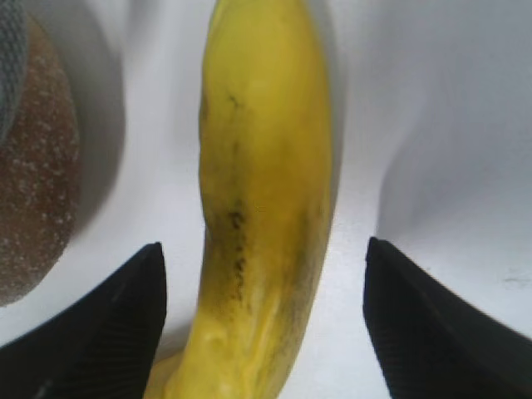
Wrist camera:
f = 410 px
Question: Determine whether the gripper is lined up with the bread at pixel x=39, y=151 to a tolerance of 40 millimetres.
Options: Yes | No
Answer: No

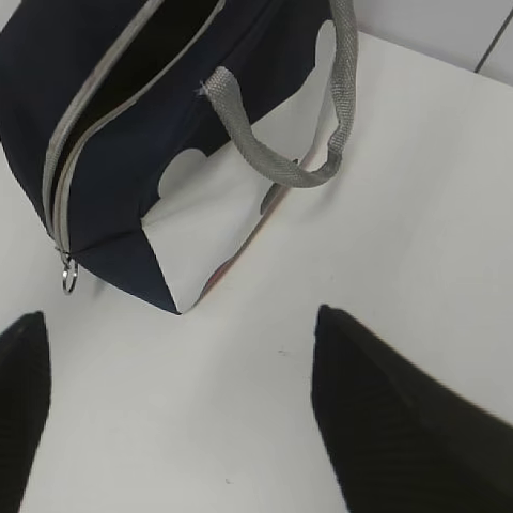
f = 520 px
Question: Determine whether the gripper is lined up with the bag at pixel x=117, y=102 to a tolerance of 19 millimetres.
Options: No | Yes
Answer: No

